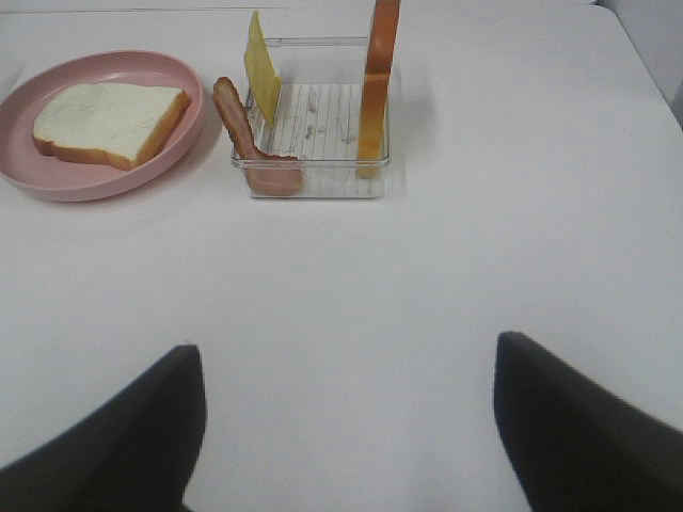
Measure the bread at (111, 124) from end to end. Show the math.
Physical size ≈ 12.9 cm
Endpoints: (37, 118), (172, 130)
Apparent size = √((172 - 37)² + (130 - 118)²) = 136 px
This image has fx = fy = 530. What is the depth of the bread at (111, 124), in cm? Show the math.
Distance from the camera = focal length × physical size / apparent size = 530 × 12.9 / 136 = 50.3 cm
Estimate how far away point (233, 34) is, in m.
0.65
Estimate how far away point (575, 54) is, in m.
0.60
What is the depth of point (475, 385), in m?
0.36
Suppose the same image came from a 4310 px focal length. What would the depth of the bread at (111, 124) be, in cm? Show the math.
Distance from the camera = focal length × physical size / apparent size = 4310 × 12.9 / 136 = 408.8 cm
